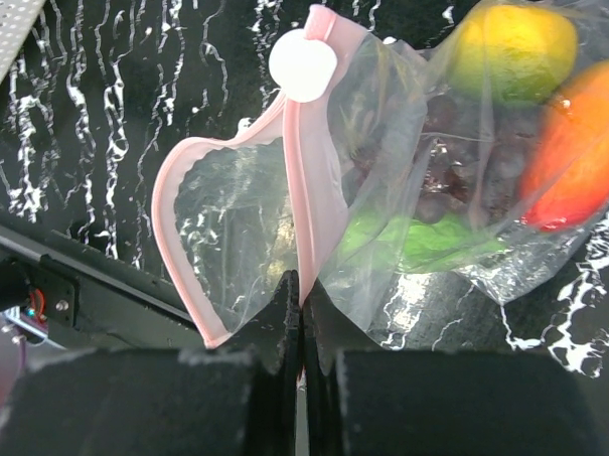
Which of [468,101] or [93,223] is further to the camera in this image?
[93,223]

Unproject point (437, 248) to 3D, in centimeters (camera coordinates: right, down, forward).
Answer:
(10.5, 1.6, 31.0)

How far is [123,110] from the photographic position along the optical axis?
0.418 m

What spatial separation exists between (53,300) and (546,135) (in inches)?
22.76

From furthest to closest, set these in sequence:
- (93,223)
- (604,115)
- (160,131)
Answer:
(93,223) > (160,131) > (604,115)

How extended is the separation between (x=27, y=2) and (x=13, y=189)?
23.4cm

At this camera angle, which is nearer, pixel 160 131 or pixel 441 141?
pixel 441 141

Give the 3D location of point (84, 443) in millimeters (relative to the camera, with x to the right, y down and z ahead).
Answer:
(-17, 17, 30)

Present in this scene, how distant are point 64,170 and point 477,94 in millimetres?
453

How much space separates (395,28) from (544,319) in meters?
0.262

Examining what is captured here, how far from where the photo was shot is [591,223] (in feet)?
0.941

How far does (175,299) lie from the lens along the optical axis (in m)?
0.455

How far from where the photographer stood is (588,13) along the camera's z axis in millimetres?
262

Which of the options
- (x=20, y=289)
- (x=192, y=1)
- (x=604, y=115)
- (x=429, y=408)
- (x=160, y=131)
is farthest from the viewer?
(x=20, y=289)

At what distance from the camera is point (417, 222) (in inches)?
11.76

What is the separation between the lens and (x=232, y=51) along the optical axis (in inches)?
14.14

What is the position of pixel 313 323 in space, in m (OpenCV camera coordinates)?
(0.002, 0.023, 0.094)

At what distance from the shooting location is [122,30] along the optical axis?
0.395m

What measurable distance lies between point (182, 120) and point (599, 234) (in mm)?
375

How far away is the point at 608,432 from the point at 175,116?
0.478 meters

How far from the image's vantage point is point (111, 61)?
16.07 inches

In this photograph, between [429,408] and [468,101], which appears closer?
[429,408]

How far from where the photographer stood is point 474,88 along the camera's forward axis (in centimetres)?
27.3
